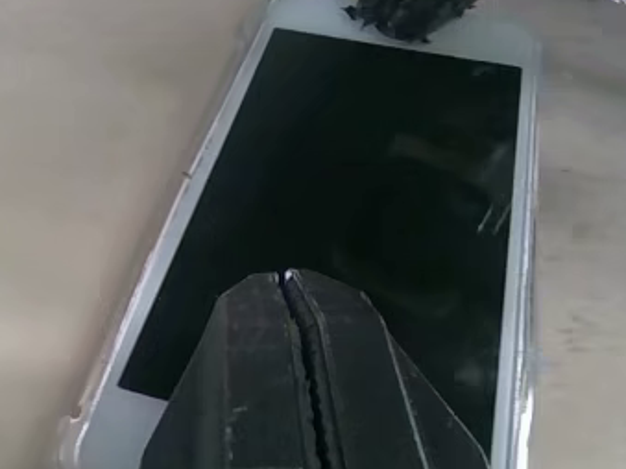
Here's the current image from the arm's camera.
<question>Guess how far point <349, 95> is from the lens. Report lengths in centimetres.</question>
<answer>14.5 cm</answer>
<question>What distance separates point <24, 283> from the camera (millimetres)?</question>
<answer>112 mm</answer>
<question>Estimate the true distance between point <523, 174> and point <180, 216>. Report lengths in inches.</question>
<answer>2.6 in</answer>
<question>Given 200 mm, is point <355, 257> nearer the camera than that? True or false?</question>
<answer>true</answer>
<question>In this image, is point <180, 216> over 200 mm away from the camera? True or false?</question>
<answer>false</answer>
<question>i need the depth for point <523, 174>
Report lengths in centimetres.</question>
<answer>14.4 cm</answer>
